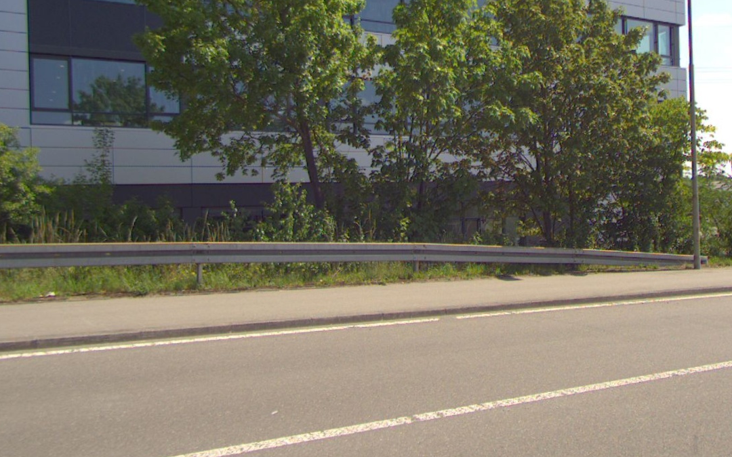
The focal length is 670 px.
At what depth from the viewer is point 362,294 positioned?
10.0 m

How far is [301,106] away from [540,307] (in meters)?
5.87

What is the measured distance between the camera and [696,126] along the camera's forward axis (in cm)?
1741

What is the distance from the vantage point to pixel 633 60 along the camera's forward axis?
17.0 meters

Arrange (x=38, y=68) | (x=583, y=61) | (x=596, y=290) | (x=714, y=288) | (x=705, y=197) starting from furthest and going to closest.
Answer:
(x=38, y=68), (x=705, y=197), (x=583, y=61), (x=714, y=288), (x=596, y=290)

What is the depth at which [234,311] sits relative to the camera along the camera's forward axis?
841 centimetres

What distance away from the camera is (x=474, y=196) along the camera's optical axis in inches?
687

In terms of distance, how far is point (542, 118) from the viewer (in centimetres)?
1604

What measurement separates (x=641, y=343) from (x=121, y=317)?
5.87 meters

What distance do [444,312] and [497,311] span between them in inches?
29.5

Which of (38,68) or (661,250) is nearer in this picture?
(661,250)

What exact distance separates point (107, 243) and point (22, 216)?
248 cm

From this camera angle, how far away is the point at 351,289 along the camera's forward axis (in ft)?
34.6

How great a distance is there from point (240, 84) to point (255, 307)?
299 inches

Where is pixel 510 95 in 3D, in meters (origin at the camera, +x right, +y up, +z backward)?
(3.35, 2.95, -15.23)

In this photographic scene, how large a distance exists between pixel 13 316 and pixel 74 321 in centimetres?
80

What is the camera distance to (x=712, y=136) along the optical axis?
17663 mm

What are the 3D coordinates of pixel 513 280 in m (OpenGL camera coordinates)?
(2.63, -0.89, -11.83)

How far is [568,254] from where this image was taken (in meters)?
14.1

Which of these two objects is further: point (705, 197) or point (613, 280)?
point (705, 197)

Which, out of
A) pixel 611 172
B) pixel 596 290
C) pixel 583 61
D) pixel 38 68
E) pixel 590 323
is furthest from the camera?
pixel 38 68

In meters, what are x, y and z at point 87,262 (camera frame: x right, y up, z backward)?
(-4.00, -0.46, -9.74)

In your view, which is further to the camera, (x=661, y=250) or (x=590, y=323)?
(x=661, y=250)
